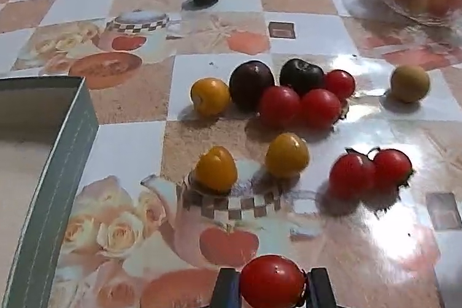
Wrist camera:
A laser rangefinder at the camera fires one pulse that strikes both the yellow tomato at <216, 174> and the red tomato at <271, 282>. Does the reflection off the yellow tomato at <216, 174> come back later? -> Yes
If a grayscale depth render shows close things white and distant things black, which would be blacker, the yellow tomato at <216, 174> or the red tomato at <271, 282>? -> The yellow tomato
